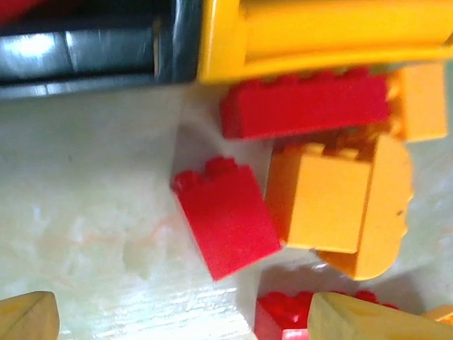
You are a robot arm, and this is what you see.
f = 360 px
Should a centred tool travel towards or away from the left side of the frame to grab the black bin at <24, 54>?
towards
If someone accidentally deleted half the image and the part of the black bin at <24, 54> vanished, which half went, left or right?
left
